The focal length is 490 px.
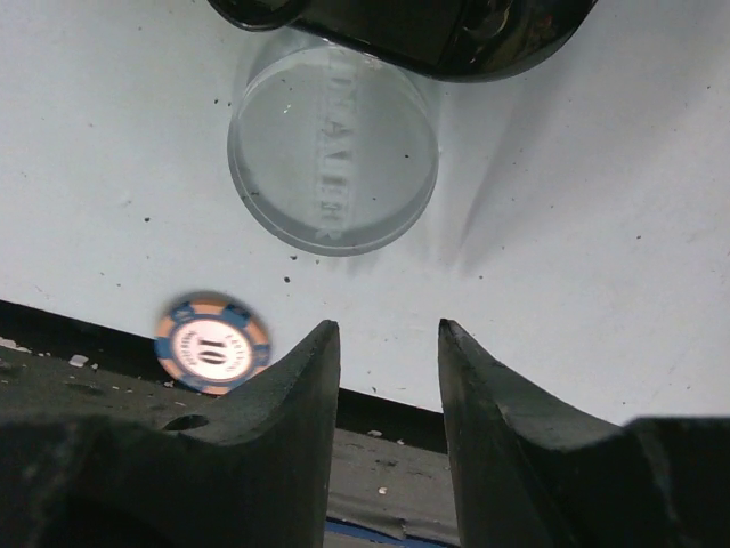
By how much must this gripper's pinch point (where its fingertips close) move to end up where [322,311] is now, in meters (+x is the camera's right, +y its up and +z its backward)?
(-0.022, 0.005, -0.018)

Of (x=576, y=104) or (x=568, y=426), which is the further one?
(x=576, y=104)

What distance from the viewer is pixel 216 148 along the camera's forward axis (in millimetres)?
142

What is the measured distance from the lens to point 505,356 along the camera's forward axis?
0.173 m

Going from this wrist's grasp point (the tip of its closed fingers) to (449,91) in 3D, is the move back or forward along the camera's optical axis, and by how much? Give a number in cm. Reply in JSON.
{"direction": "back", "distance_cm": 1.8}

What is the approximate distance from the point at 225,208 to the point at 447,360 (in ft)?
0.265

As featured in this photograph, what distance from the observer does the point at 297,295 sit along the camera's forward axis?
0.542 feet

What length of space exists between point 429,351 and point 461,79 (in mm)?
93

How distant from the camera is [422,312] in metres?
0.166

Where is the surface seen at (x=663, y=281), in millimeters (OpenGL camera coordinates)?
(97, -2, -154)

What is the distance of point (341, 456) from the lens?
0.199 metres

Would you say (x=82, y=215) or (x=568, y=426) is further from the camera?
(x=82, y=215)

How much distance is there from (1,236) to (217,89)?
0.089m

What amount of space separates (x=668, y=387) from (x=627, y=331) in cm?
3.3

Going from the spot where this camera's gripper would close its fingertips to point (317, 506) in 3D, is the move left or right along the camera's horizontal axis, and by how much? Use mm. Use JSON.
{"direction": "left", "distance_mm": 17}

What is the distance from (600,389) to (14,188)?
0.680 ft

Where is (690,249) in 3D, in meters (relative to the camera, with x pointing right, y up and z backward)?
(0.103, 0.008, -0.148)

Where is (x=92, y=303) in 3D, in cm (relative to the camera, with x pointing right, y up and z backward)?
(-9.3, -1.0, -17.2)

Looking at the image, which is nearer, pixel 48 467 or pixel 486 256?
pixel 48 467

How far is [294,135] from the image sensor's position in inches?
5.33

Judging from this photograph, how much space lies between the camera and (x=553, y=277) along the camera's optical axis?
156 mm

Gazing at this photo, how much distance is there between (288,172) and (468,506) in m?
0.097

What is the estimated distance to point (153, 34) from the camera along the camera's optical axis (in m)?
0.129

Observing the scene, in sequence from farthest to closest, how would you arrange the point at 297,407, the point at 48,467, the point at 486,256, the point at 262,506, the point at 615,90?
the point at 486,256 → the point at 615,90 → the point at 297,407 → the point at 262,506 → the point at 48,467

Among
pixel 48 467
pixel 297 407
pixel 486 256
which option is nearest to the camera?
pixel 48 467

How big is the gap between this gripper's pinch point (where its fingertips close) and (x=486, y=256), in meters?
0.039

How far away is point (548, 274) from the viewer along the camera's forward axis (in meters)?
0.156
